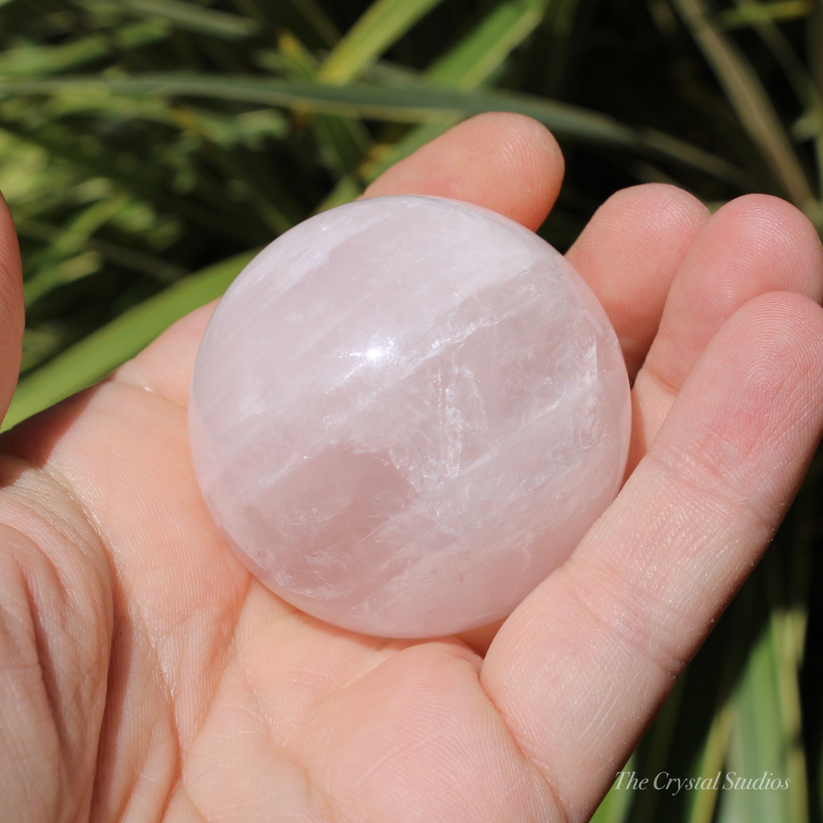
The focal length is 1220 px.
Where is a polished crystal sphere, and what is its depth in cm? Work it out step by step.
Pixel: (409, 416)
Endpoints: (261, 581), (554, 252)
Span in the image = √((554 - 261)² + (581 - 252)²) = 441 px
Actual span ≈ 5.8 cm
Distance = focal length × actual span / span in the image = 1220 × 5.8 / 441 = 16.0 cm
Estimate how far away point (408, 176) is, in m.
0.197
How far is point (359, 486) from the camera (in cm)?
15.7
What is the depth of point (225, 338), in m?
0.167
